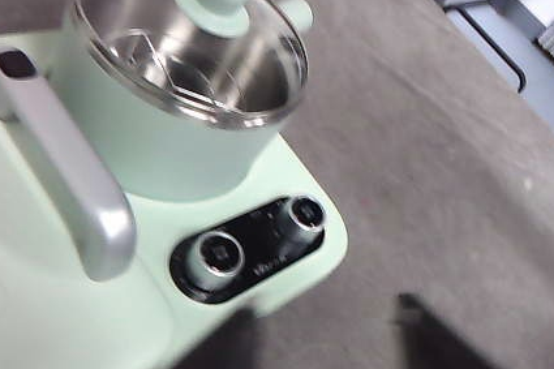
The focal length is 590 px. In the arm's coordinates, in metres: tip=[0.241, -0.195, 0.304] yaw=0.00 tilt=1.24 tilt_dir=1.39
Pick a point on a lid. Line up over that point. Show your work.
Lid: at (172, 21)
Going straight down, the gripper lands: below the image
Offset right in the image ≈ -0.054 m
Offset up in the image ≈ 0.274 m
Image right, in the arm's axes = (cos(yaw), sin(yaw)) = (cos(0.00), sin(0.00)) = (1.000, 0.000)
Image up, in the arm's axes = (-sin(yaw), cos(yaw)) = (0.000, 1.000)
Move = offset right · image right + offset up · image up = -0.054 · (1.000, 0.000) + 0.274 · (0.000, 1.000) = (-0.054, 0.274) m
Goal = tip + move = (0.241, -0.195) + (-0.054, 0.274) = (0.187, 0.079) m
Length of the move = √((-0.054)² + 0.274²) = 0.279 m
Lined up before the move (within 0.02 m)? 0.279 ≥ 0.02, so no
